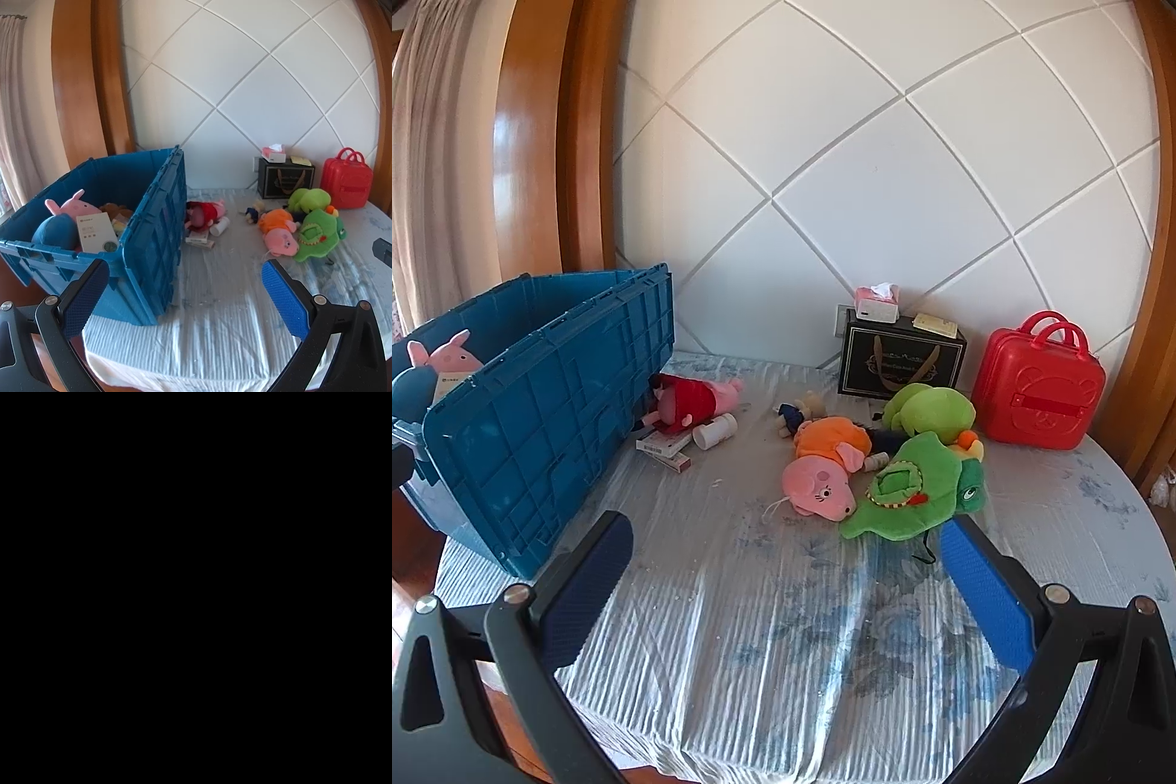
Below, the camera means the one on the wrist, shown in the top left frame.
* **distance between pixel (223, 238) and the white bottle @ (220, 226):** 4cm
* **which nearer pixel (209, 200) vs the white bottle @ (220, 226):** The white bottle @ (220, 226)
* **pixel (210, 320) camera depth:** 38cm
* **3D dist pixel (264, 129) to pixel (229, 114):** 20cm
* **depth of pixel (96, 106):** 76cm
